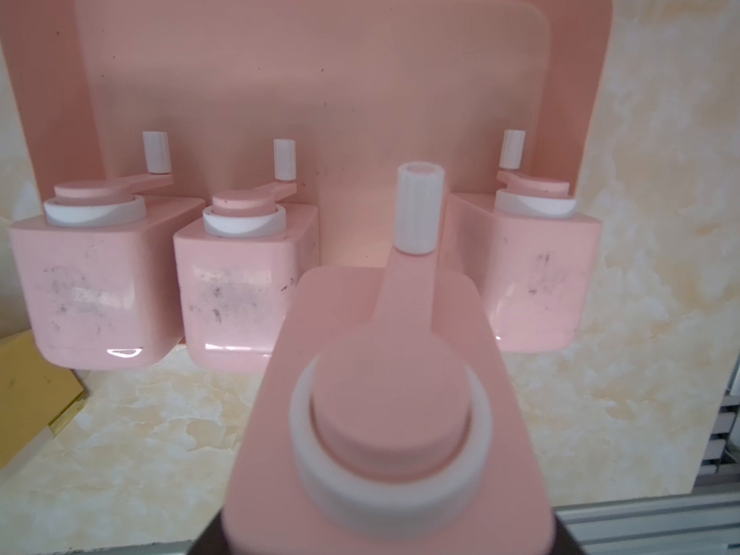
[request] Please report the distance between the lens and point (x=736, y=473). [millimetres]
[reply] about 350 millimetres
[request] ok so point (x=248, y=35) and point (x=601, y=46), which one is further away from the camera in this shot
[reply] point (x=248, y=35)
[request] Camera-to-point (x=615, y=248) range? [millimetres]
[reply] about 244 millimetres
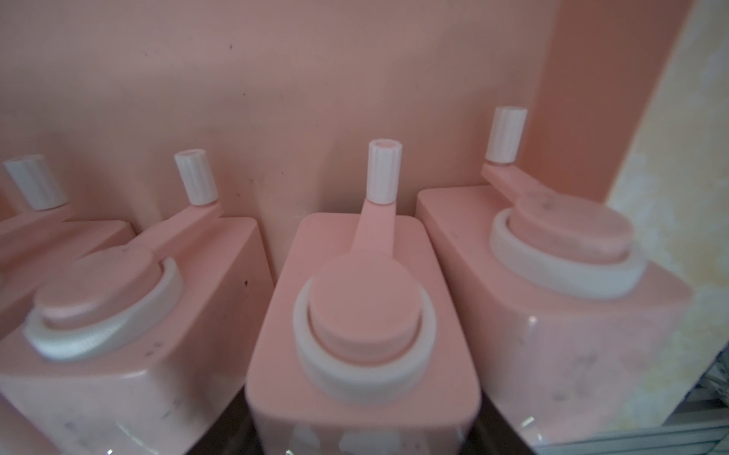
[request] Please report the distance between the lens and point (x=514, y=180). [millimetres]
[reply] about 94 millimetres
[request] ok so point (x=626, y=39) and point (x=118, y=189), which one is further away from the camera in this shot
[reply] point (x=118, y=189)
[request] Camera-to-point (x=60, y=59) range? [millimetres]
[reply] about 99 millimetres
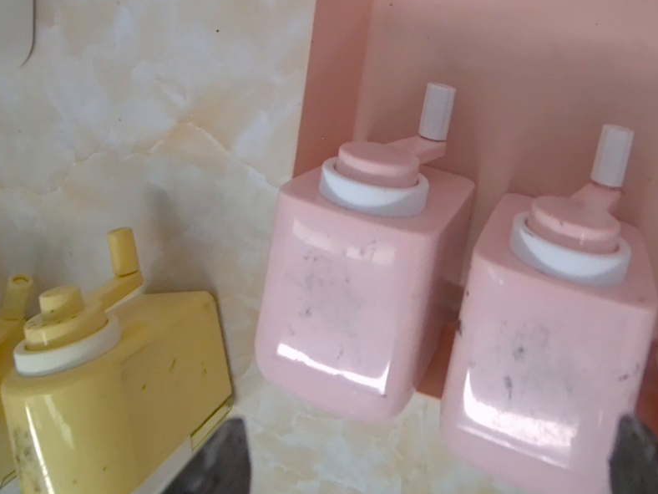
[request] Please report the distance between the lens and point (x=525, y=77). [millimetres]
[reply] about 205 millimetres
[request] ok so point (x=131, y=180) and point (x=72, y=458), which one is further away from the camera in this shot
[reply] point (x=131, y=180)
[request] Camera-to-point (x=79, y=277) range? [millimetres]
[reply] about 333 millimetres
